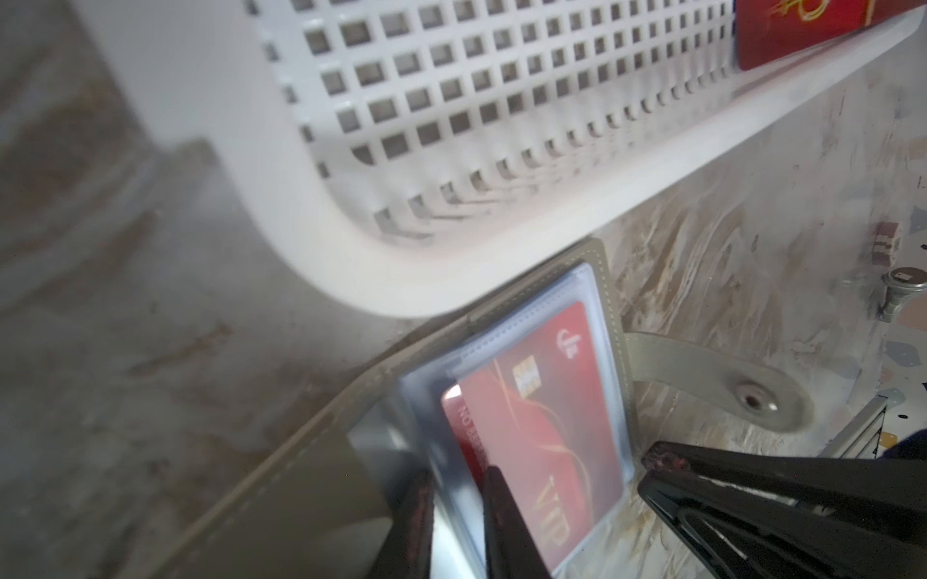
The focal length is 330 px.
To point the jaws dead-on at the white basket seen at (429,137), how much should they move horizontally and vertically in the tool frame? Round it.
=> 1 cm to the left and 9 cm up
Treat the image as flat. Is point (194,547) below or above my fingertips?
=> below
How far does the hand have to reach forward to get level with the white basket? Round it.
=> approx. 3 cm
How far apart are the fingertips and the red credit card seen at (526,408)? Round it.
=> approx. 3 cm
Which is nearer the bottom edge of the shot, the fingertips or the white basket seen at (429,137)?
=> the fingertips
